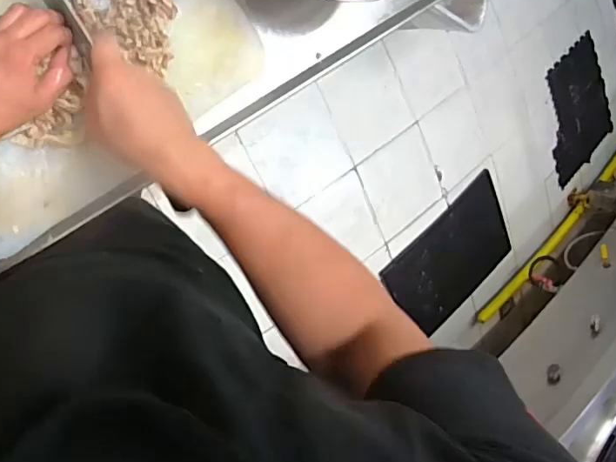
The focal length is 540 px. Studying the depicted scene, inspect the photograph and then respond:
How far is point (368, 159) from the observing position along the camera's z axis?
1.704 metres

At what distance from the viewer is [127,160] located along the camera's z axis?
0.427 metres

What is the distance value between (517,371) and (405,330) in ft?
4.136

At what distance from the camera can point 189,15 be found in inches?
21.14

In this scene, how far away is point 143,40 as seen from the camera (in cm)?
50.2

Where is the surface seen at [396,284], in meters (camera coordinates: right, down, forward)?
(0.321, 0.185, 1.874)

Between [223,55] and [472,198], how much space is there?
1610 mm

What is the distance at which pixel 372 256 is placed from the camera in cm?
181.5

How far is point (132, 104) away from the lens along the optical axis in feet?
1.402

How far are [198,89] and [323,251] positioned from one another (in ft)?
0.817

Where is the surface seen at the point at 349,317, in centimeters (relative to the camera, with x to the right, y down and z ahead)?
(3.4, 6.5, 40.7)

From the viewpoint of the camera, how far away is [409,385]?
31.8cm

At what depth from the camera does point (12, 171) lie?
0.473 m

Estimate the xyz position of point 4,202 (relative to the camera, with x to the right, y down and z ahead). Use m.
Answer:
(-0.303, -0.027, 0.475)

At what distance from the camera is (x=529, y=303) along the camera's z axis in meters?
2.378
